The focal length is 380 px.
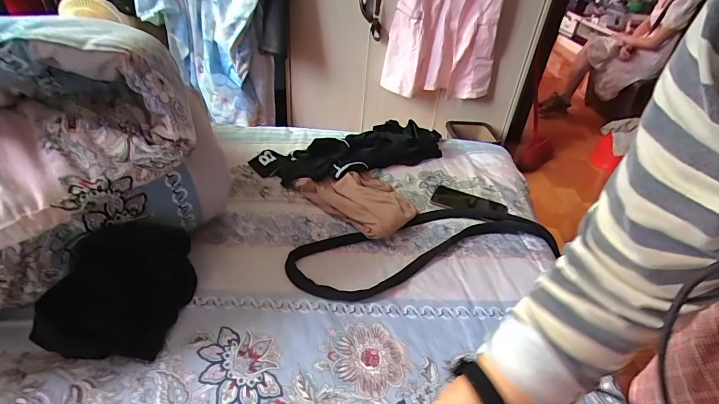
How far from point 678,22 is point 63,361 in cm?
265.9

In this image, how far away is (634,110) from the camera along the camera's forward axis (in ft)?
6.725

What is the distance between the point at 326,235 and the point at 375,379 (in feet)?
0.986

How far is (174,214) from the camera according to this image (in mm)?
626

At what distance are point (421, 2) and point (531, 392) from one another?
1457 millimetres

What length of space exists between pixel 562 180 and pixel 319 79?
136.6cm

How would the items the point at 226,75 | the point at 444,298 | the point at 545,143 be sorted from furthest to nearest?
the point at 545,143, the point at 226,75, the point at 444,298

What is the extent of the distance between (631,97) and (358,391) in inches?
93.61

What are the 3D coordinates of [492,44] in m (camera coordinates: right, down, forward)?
(0.548, -0.651, 1.574)

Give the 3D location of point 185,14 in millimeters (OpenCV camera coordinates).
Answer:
(-713, -771, 1566)

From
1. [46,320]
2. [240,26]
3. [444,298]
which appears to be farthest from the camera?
[240,26]

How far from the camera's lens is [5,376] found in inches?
19.39

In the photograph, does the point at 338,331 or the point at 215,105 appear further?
the point at 215,105

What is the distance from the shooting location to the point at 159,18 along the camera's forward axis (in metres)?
1.581

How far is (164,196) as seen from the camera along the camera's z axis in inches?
23.68

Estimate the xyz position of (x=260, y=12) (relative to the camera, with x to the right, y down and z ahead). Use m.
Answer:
(-0.393, -0.753, 1.517)

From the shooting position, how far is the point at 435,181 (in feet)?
3.091

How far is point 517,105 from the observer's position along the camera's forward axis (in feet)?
5.969

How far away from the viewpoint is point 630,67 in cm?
213.6

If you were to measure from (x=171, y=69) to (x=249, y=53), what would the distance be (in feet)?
3.853

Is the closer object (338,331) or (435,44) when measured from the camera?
(338,331)

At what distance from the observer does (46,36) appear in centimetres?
41.8

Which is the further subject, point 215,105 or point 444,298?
point 215,105
